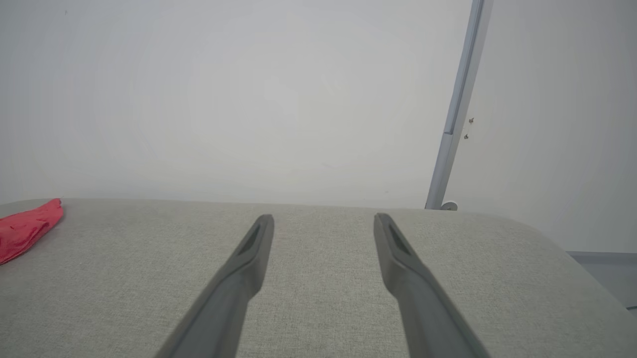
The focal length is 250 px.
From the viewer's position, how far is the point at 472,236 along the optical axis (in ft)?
1.14

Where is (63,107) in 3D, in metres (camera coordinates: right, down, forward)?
(-0.581, -0.163, 0.528)

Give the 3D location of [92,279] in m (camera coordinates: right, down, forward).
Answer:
(-0.279, 0.125, 0.289)

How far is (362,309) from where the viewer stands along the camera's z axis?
250 millimetres

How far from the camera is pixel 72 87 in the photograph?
1.668 feet

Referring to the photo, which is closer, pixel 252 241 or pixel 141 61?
pixel 252 241

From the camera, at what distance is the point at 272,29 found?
17.85 inches

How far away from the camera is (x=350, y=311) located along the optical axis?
0.821 ft

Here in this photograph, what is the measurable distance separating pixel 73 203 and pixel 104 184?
0.14 m

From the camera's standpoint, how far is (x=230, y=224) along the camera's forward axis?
38.4 centimetres

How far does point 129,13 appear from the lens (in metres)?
0.45

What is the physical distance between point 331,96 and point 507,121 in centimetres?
38.4

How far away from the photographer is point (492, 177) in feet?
1.86

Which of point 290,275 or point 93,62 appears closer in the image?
point 290,275

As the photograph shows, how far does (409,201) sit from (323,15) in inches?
17.13

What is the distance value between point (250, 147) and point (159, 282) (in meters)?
0.33

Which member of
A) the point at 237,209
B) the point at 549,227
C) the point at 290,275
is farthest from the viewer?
the point at 549,227

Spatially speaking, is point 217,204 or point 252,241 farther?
point 217,204

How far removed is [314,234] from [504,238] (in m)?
0.27

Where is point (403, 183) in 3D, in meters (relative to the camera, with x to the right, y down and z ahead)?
(0.198, 0.013, 0.567)

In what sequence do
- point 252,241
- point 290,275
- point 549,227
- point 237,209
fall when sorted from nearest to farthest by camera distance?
point 252,241 → point 290,275 → point 237,209 → point 549,227

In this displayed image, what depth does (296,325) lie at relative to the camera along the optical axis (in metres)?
0.24

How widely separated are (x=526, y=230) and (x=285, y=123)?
0.46m
